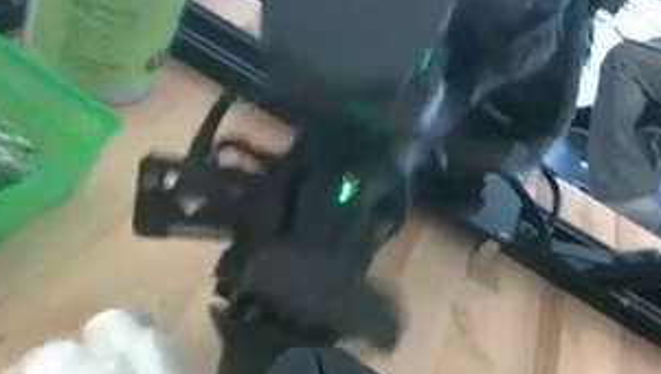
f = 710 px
Could you estimate how far the spot at pixel (378, 67) is from the camera? Use a full sentence.

From the viewpoint of this photo, the spot at pixel (378, 67) is 24.6 centimeters away.

depth of the spot at pixel (460, 306)
Use a full sentence.

The camera sees the spot at pixel (460, 306) at a depth of 53.4 centimeters.

Pick the nearer of the spot at pixel (565, 313) and the spot at pixel (301, 82). Use a full sentence.

In this photo, of the spot at pixel (565, 313) and the spot at pixel (301, 82), the one closer to the camera is the spot at pixel (301, 82).

How far is the spot at pixel (163, 328) from where the picture was taken? Use a full sentence.

Along the camera's viewing axis, the spot at pixel (163, 328) is 40.0 centimeters out.

depth of the spot at pixel (220, 80) relative to the spot at pixel (139, 269), how much more
Use a full sentence.

Measured from the camera, the spot at pixel (220, 80) sits behind the spot at pixel (139, 269) by 20.5 centimeters.

